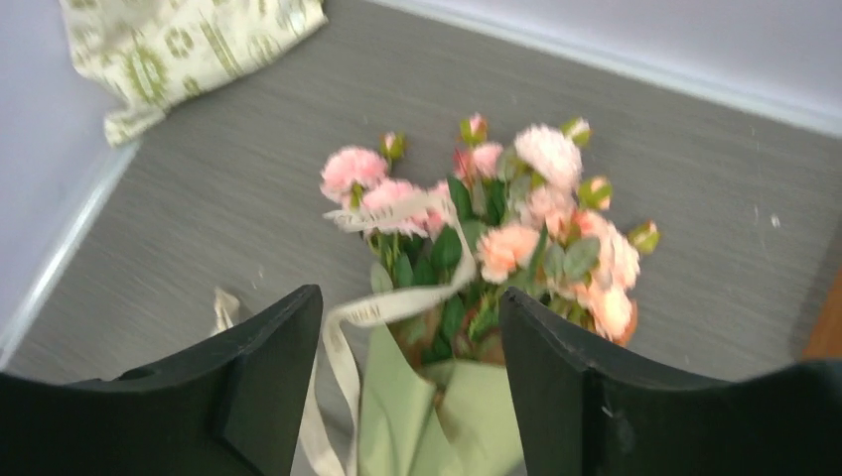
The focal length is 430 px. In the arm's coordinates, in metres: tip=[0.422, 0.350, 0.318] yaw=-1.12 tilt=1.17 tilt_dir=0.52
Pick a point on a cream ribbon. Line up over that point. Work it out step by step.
Cream ribbon: at (378, 309)
Spot straight below the gripper: (453, 341)
Error right in the picture ≈ -0.068 m
Error up in the picture ≈ 0.030 m
Picture right, in the arm's axes = (cos(yaw), sin(yaw)) = (cos(-1.12), sin(-1.12)) = (0.436, -0.900)
Picture up, in the arm's axes = (-sin(yaw), cos(yaw)) = (0.900, 0.436)
Move = error right × picture right + error up × picture up = -0.068 × (0.436, -0.900) + 0.030 × (0.900, 0.436) = (-0.003, 0.074) m
Goal = tip + move = (0.422, 0.350) + (-0.003, 0.074) = (0.419, 0.424) m
Length of the move = √((-0.003)² + 0.074²) = 0.074 m
Lined up before moving (within 0.02 m)? 0.074 ≥ 0.02, so no
